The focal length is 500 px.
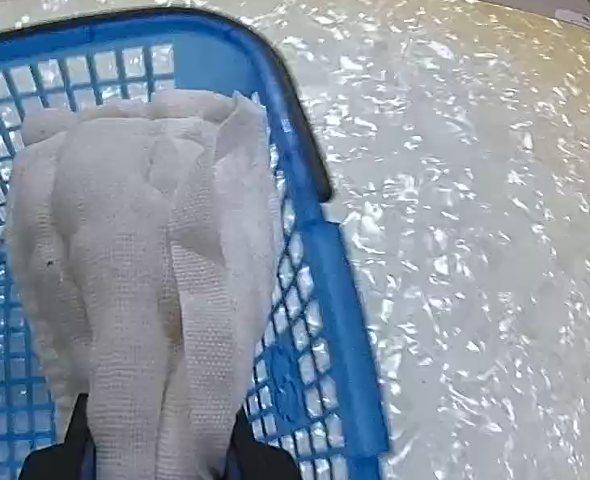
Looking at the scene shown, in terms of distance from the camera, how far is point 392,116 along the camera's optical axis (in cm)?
35.3

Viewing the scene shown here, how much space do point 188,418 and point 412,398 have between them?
19.1 cm

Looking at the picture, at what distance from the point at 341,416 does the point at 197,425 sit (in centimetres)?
4.3

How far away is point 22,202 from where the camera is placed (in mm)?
103

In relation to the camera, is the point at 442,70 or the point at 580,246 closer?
the point at 580,246

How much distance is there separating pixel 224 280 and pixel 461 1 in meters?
0.476

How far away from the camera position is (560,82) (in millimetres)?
431

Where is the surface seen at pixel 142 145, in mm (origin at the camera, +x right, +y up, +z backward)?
(-37, 24, -119)

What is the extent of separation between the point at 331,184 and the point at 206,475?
0.090 m

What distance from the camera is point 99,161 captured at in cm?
10.8

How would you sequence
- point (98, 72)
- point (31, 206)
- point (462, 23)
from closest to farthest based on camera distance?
point (31, 206) → point (98, 72) → point (462, 23)

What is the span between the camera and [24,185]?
0.104m

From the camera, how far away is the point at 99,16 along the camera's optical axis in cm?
16.7

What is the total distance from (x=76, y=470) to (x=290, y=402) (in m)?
0.101

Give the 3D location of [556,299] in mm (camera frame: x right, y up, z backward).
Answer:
(187, -35, -312)

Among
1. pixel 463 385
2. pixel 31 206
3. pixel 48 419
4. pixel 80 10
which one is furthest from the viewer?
pixel 80 10

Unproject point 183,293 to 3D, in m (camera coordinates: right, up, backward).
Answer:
(-0.024, -0.011, -0.103)

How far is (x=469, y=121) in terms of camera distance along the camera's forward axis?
1.211ft

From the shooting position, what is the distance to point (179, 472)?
0.303ft

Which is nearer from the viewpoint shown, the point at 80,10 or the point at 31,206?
the point at 31,206

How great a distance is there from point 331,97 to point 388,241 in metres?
0.116

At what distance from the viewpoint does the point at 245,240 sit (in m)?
0.115

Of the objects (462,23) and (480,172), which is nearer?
(480,172)
